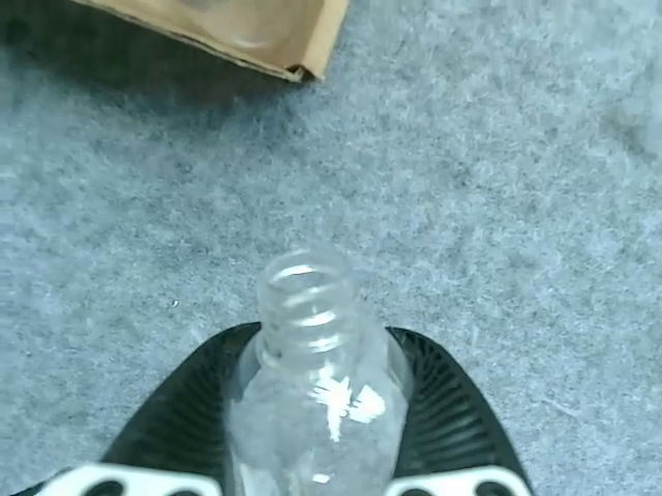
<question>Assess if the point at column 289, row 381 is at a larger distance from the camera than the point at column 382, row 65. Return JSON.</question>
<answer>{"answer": false}</answer>
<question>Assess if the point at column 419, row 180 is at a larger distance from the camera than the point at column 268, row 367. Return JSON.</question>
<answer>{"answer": true}</answer>
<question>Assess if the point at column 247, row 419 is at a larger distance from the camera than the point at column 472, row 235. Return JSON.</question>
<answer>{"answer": false}</answer>
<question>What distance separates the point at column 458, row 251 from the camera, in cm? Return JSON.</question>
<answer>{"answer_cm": 18}</answer>
